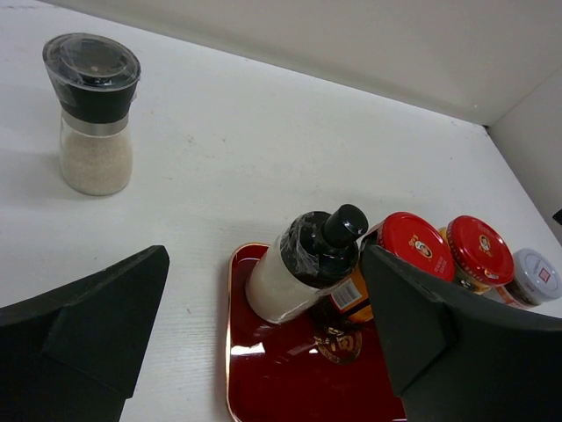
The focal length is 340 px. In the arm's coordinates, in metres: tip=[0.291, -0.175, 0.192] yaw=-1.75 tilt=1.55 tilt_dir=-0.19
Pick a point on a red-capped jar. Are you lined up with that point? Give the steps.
Red-capped jar: pixel (483, 257)
Spot straight below the gripper: (182, 360)
Error right in the picture ≈ 0.206 m
Error up in the picture ≈ 0.066 m
Picture right, in the arm's axes = (cos(yaw), sin(yaw)) = (cos(-1.75), sin(-1.75)) = (-0.178, -0.984)
Picture up, in the arm's axes = (-sin(yaw), cos(yaw)) = (0.984, -0.178)
Move = error right × picture right + error up × picture up = 0.206 × (-0.178, -0.984) + 0.066 × (0.984, -0.178) = (0.028, -0.214) m
Goal = tip + move = (0.291, -0.175) + (0.028, -0.214) = (0.319, -0.389) m
Distance to move = √(0.028² + (-0.214)²) = 0.216 m
Lined up (within 0.02 m)? 0.216 ≥ 0.02, so no
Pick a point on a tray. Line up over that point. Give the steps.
Tray: pixel (290, 373)
Spot straight below the gripper: (182, 360)
Error right in the picture ≈ 0.096 m
Error up in the picture ≈ -0.002 m
Picture right, in the arm's axes = (cos(yaw), sin(yaw)) = (cos(-1.75), sin(-1.75)) = (-0.178, -0.984)
Picture up, in the arm's axes = (-sin(yaw), cos(yaw)) = (0.984, -0.178)
Move = error right × picture right + error up × picture up = 0.096 × (-0.178, -0.984) + (-0.002) × (0.984, -0.178) = (-0.019, -0.094) m
Goal = tip + move = (0.291, -0.175) + (-0.019, -0.094) = (0.272, -0.269) m
Distance to move = √((-0.019)² + (-0.094)²) = 0.096 m
Lined up to begin with (within 0.02 m)? 0.096 ≥ 0.02, so no
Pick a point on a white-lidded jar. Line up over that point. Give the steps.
White-lidded jar: pixel (536, 286)
Spot straight below the gripper: (182, 360)
Error right in the picture ≈ 0.341 m
Error up in the picture ≈ 0.085 m
Picture right, in the arm's axes = (cos(yaw), sin(yaw)) = (cos(-1.75), sin(-1.75)) = (-0.178, -0.984)
Picture up, in the arm's axes = (-sin(yaw), cos(yaw)) = (0.984, -0.178)
Move = error right × picture right + error up × picture up = 0.341 × (-0.178, -0.984) + 0.085 × (0.984, -0.178) = (0.023, -0.351) m
Goal = tip + move = (0.291, -0.175) + (0.023, -0.351) = (0.314, -0.526) m
Distance to move = √(0.023² + (-0.351)²) = 0.352 m
Lined up to begin with (within 0.02 m)? 0.352 ≥ 0.02, so no
